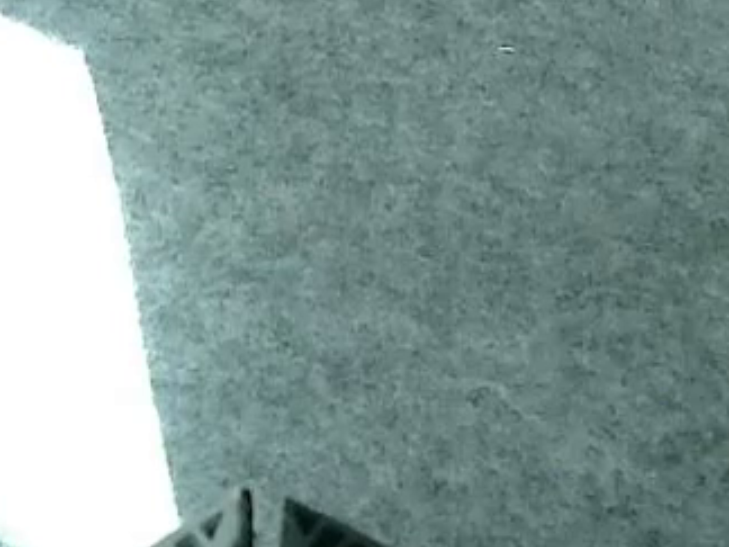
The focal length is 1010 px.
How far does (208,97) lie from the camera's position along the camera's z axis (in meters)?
0.30

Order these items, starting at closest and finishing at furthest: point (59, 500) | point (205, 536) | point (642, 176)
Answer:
point (205, 536) < point (59, 500) < point (642, 176)

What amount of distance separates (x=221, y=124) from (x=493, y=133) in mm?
80

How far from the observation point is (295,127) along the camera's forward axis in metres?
0.30

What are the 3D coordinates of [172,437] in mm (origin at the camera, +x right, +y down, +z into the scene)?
(-47, 40, 245)

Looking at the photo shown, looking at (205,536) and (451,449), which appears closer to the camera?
(205,536)

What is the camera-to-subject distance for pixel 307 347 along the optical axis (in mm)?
262

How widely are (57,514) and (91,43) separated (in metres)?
0.14

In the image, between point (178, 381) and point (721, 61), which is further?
point (721, 61)

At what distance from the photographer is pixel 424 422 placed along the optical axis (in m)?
0.26

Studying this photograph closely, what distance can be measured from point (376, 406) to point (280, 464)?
0.03 m

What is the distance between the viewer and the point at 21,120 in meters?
0.29

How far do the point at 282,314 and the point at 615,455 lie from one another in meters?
0.09

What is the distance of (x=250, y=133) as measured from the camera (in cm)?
29.4

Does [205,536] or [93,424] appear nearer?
[205,536]

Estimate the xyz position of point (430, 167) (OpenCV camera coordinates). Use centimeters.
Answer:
(1.9, -3.0, 29.6)

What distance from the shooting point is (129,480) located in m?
0.24

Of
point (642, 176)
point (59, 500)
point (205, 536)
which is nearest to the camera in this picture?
point (205, 536)

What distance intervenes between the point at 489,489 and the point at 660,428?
5.0 centimetres

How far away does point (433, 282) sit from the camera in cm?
27.7

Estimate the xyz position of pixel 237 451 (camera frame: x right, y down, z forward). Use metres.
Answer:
(-0.031, 0.043, 0.245)

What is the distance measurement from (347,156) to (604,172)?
76mm

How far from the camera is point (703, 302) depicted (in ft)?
0.93
